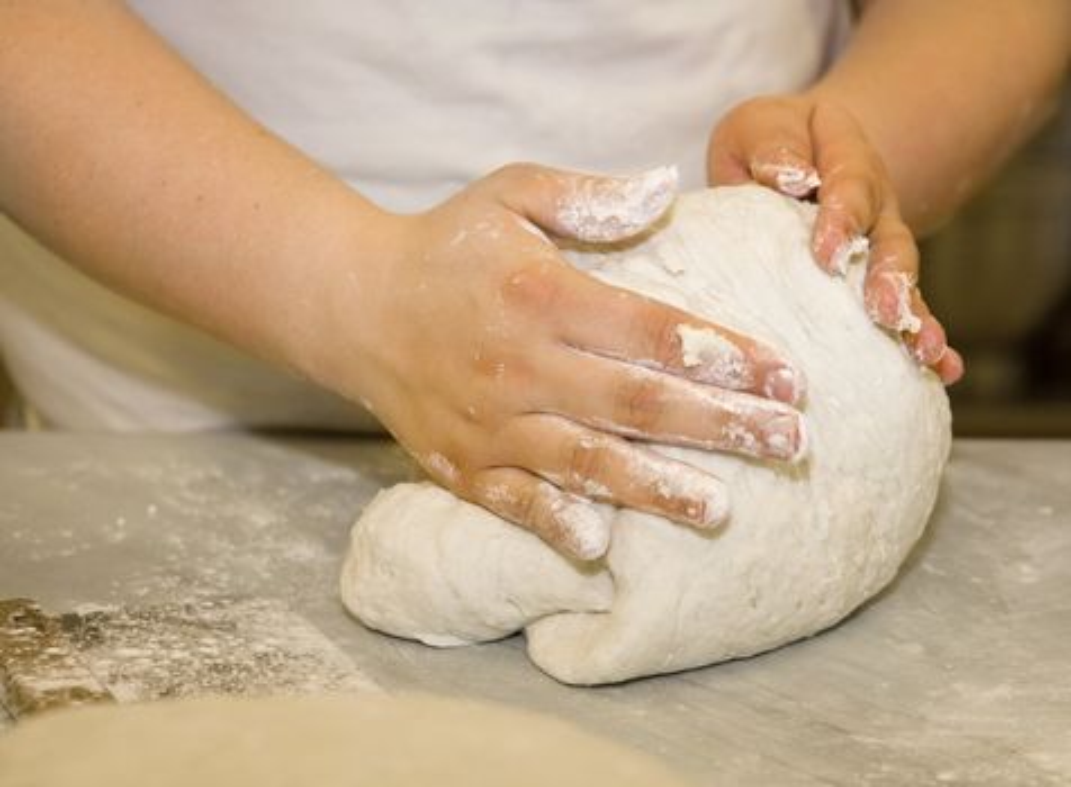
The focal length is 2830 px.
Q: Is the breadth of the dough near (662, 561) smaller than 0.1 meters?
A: No
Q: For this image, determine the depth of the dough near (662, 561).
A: Looks like 1.013 meters.
